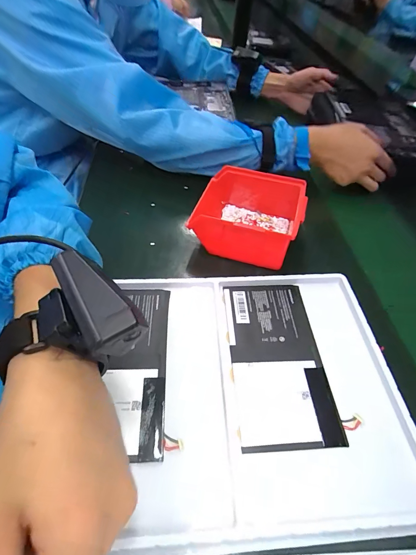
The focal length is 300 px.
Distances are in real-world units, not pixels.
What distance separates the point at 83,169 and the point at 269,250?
1.781 feet

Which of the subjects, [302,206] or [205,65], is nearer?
[302,206]

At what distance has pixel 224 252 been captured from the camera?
387 mm

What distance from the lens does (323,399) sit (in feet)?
0.937

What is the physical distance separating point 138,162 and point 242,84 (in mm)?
398

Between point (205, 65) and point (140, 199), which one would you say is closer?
point (140, 199)

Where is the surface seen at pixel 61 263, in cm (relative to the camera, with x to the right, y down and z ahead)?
(-9.0, -0.8, 18.5)

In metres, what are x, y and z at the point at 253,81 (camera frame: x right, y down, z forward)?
(0.107, -0.463, 0.707)

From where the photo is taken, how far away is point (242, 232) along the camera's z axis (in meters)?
0.351

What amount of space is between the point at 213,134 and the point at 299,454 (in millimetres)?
421

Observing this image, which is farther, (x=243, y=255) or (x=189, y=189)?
(x=189, y=189)

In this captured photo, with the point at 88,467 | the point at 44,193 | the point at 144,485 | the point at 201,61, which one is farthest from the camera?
the point at 201,61

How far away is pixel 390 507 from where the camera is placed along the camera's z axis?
229mm

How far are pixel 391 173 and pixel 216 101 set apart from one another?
407mm

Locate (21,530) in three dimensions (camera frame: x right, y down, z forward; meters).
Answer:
(-0.092, 0.124, 0.147)

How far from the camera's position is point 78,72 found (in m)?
0.421

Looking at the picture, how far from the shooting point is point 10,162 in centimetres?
26.8

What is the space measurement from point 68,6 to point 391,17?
2.141 metres

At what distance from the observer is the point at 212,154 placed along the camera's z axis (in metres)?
0.466

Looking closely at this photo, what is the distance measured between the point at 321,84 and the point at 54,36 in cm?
54.0

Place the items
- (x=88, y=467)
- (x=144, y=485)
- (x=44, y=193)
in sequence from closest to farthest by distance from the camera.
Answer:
(x=88, y=467) < (x=144, y=485) < (x=44, y=193)

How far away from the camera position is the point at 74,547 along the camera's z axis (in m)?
0.135

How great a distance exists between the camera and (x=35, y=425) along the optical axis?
15.4cm
